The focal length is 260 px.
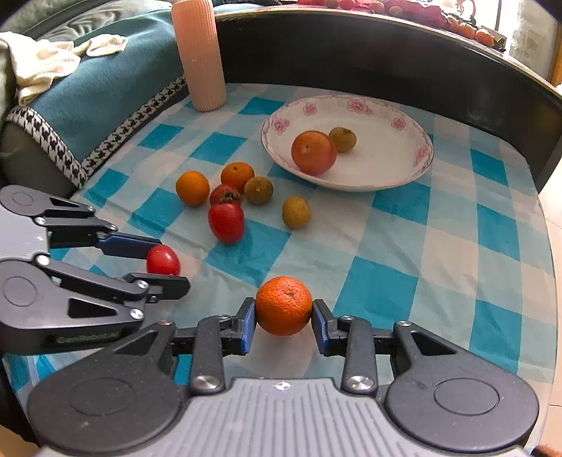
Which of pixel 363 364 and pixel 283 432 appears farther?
pixel 363 364

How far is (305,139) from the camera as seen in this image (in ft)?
0.714

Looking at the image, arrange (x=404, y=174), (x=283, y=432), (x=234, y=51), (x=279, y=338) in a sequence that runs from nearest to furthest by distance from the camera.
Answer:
(x=283, y=432) < (x=279, y=338) < (x=404, y=174) < (x=234, y=51)

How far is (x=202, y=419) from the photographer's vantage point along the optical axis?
0.145 feet

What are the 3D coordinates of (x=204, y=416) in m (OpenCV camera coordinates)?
(-0.016, 0.036, 0.045)

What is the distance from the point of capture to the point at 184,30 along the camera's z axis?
23.6 centimetres

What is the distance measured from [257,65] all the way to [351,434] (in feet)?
1.537

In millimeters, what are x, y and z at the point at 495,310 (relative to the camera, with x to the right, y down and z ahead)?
(171, 52, 152)

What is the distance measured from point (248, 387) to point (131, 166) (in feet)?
1.072

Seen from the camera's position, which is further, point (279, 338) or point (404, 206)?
point (404, 206)

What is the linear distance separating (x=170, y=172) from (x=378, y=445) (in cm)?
30.3

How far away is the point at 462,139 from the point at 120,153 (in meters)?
0.475

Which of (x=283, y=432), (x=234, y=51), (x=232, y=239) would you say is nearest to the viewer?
(x=283, y=432)

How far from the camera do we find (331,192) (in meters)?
0.236

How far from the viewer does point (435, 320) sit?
0.522ft

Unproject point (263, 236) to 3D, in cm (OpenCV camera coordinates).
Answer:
(-1.5, -0.7, 21.5)

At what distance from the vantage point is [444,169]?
243 millimetres

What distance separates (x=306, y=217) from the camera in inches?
8.07

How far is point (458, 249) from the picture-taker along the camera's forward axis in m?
0.189

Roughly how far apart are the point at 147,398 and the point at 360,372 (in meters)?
0.054

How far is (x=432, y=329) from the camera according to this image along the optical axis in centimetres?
15.6

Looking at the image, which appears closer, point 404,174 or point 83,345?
point 83,345

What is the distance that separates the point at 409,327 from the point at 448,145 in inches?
11.51
